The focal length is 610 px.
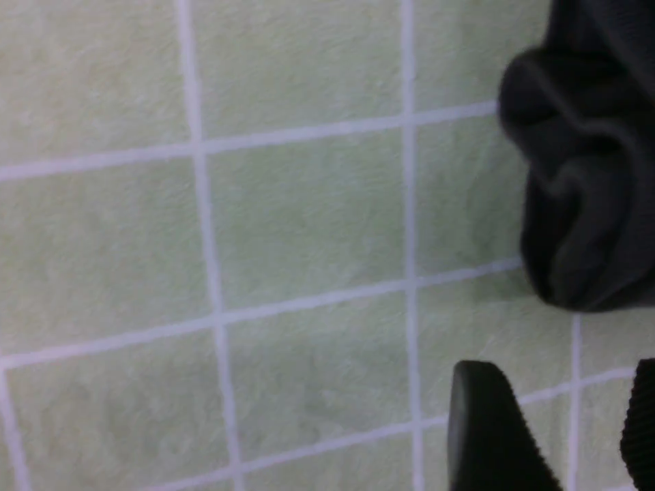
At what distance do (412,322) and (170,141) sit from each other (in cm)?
7.4

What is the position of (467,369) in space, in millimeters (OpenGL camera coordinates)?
(26, -23, -113)

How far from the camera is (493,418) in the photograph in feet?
0.315

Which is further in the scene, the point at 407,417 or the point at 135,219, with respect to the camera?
the point at 407,417

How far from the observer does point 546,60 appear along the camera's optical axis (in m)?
0.135

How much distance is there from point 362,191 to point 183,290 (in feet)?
0.154

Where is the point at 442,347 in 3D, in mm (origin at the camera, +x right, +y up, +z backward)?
(30, -27, -162)

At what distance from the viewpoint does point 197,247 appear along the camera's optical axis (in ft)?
0.452

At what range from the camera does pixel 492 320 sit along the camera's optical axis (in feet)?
0.539

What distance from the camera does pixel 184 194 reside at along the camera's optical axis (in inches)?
5.28

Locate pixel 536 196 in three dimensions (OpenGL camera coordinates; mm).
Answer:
(52, 12, -152)

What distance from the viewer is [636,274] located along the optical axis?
0.391 feet

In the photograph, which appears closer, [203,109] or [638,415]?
[638,415]

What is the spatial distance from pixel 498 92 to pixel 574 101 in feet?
0.092

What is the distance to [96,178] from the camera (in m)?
0.128

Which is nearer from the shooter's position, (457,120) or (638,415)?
(638,415)

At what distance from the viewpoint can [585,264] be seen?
12.4cm

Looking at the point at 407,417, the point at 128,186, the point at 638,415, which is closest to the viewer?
the point at 638,415

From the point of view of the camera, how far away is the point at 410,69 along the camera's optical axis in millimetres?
141

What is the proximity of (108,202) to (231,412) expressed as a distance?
0.058m

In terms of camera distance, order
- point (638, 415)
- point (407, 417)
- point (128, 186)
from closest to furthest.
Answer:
point (638, 415)
point (128, 186)
point (407, 417)

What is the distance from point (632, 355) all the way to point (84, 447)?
0.150 meters

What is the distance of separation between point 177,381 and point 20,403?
3.3 cm
